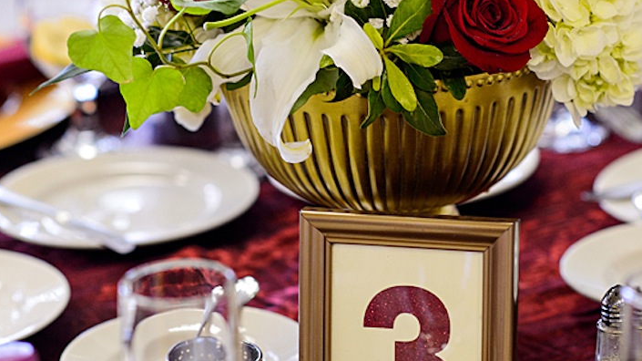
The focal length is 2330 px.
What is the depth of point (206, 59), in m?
1.333
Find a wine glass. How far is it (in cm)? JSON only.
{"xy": [55, 21], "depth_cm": 177.2}
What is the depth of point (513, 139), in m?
1.401
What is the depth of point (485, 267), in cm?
129.9
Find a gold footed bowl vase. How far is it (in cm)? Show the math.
Location: (404, 149)
Opposite edges: (261, 164), (542, 129)
Apparent span = √((542 - 261)² + (164 - 129)²) = 283 px
Actual span ≈ 16.8 cm
Distance from the camera = focal length · actual span / apparent span = 2330 · 16.8 / 283 = 138.3 cm
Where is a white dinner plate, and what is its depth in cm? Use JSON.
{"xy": [127, 196], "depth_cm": 168.9}
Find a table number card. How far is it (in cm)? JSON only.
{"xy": [408, 360], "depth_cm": 131.4}
